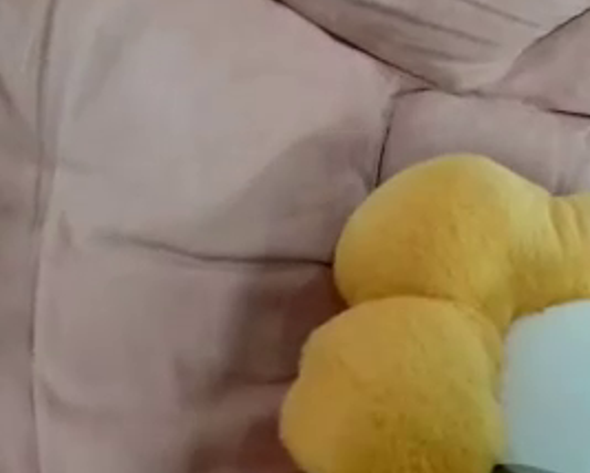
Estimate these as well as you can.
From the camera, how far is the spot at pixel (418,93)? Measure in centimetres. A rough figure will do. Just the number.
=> 23
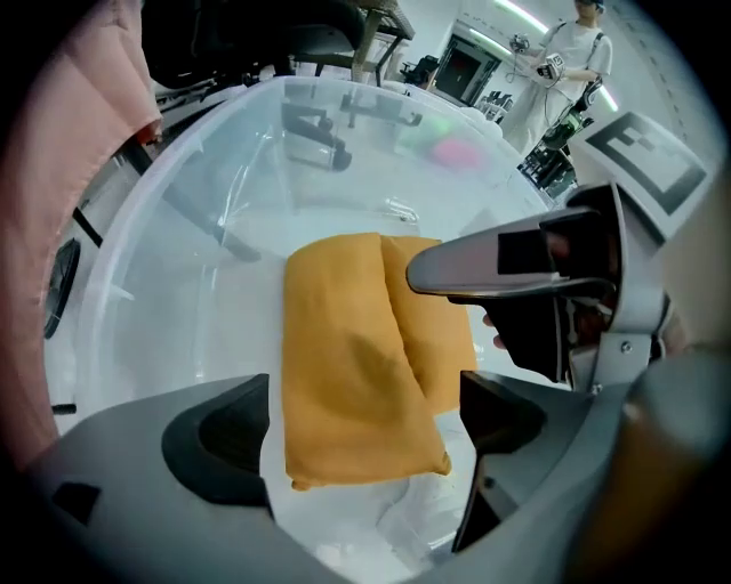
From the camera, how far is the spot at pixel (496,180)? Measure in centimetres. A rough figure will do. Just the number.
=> 69
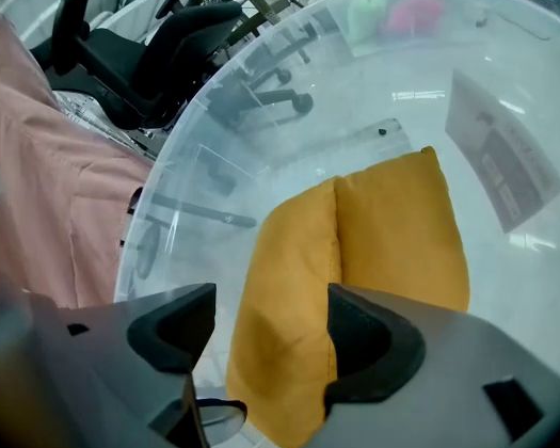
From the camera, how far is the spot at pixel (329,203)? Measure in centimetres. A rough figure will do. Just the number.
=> 22
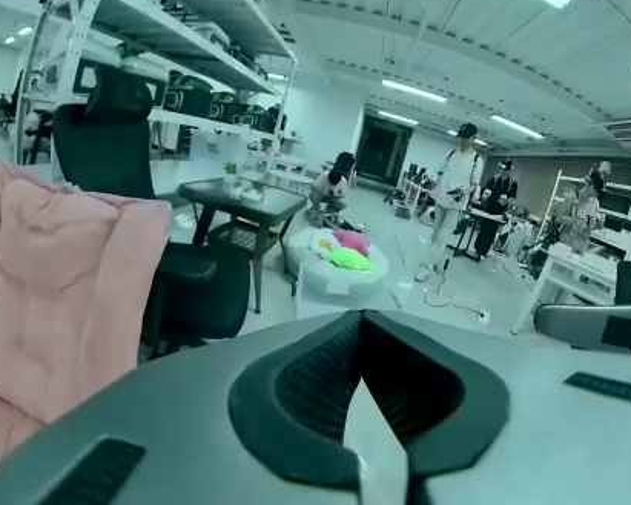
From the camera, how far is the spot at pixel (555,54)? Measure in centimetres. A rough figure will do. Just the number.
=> 112
